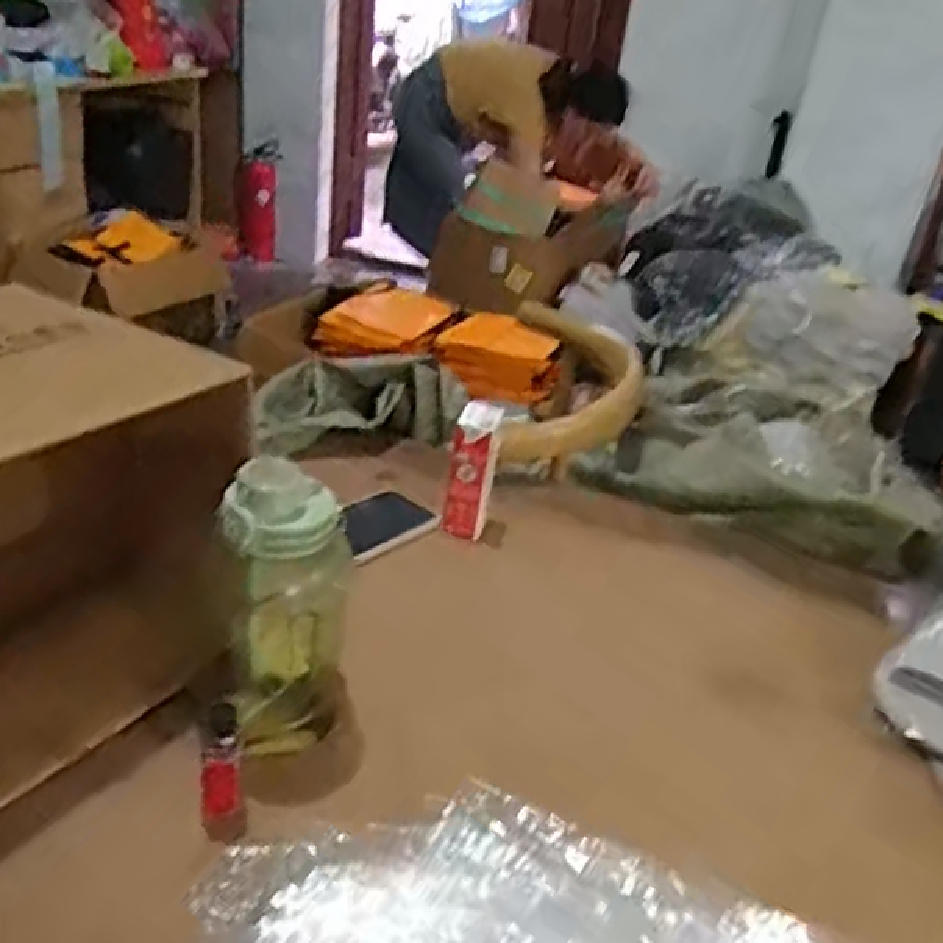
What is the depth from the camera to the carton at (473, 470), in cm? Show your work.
Opposite edges: (481, 401), (461, 538)
Actual span across the line of sight ≈ 14.3 cm
Span in pixels = √((481 - 461)² + (538 - 401)²) = 138 px
Focal length ≈ 930 px
Depth = focal length · actual span / span in pixels = 930 · 14.3 / 138 = 96.4 cm
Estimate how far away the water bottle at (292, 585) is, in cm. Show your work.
Opposite edges: (275, 455), (299, 750)
Actual span across the line of sight ≈ 20.9 cm
Span in pixels = √((299 - 275)² + (750 - 455)²) = 296 px
Depth = focal length · actual span / span in pixels = 930 · 20.9 / 296 = 65.7 cm
